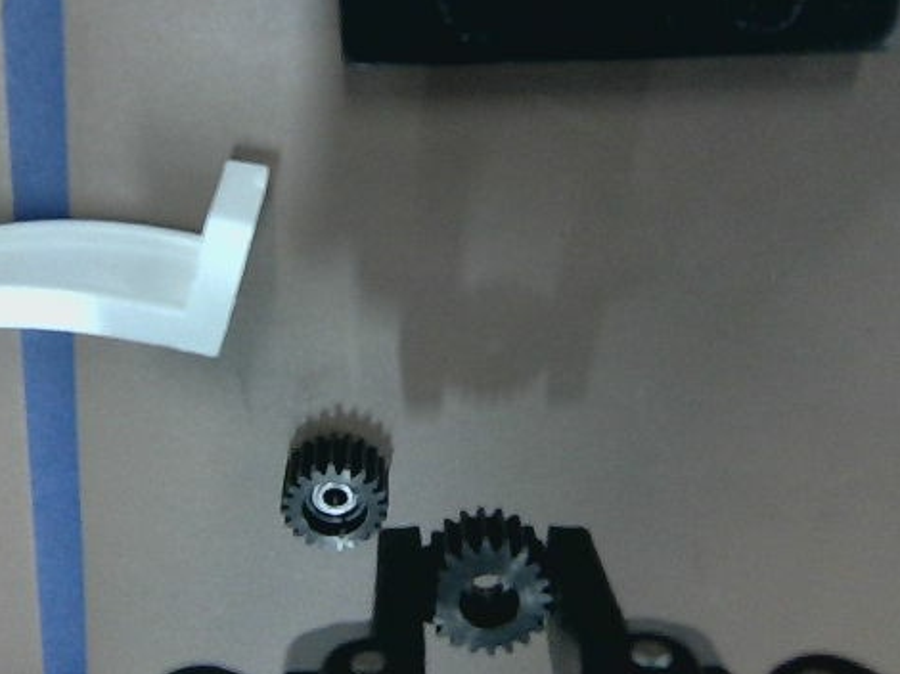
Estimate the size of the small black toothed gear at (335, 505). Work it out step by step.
True span ≈ 2.3 cm
Opposite edges: (335, 433), (335, 548)
Span in the image = 548 − 433 = 115 px
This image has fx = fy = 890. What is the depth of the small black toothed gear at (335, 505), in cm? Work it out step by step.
Distance = focal length × true span / span in the image = 890 × 2.3 / 115 = 17.8 cm
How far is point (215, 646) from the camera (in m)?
0.206
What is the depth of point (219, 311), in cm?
14.1
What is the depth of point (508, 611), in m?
0.131
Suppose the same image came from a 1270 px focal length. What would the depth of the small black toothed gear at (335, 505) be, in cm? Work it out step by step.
Distance = focal length × true span / span in the image = 1270 × 2.3 / 115 = 25.4 cm
